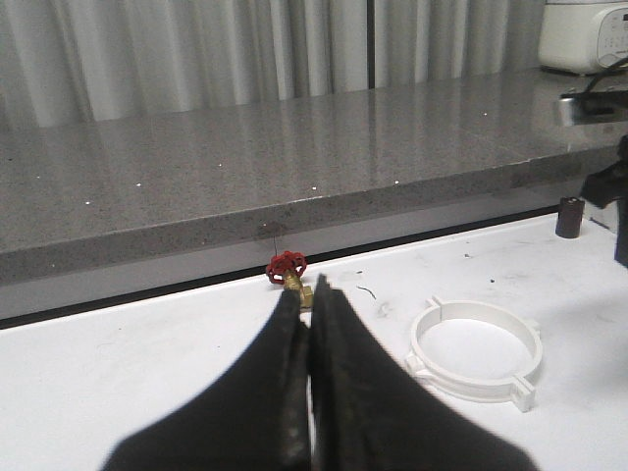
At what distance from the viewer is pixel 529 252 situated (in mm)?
640

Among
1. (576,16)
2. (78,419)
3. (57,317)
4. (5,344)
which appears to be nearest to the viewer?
(78,419)

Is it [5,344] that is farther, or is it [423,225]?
[423,225]

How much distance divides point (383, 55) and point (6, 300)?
1044 mm

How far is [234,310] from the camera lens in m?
0.570

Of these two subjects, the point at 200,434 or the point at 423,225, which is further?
the point at 423,225

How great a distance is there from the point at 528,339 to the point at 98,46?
40.24 inches

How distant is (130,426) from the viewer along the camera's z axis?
1.394ft

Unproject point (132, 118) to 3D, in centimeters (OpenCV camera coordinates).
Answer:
(-42.8, -22.4, 113.7)

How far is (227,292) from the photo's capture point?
0.603m

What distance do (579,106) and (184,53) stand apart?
949mm

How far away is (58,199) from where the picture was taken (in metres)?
0.674

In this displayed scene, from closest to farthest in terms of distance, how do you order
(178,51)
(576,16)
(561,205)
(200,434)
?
(200,434), (561,205), (178,51), (576,16)

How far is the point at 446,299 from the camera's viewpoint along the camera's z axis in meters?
0.558

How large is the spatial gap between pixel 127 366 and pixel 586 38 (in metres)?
1.247

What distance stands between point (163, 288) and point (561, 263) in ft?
1.655

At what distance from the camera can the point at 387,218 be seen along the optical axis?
2.169 feet

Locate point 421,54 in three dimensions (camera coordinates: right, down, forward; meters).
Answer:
(0.288, -0.431, 1.308)

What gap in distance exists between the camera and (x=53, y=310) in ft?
1.928

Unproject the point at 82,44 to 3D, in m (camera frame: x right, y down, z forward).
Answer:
(-0.504, -0.367, 1.055)

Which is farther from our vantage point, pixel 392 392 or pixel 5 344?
pixel 5 344

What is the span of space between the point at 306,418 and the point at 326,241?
57.5cm

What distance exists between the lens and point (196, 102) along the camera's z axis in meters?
1.208
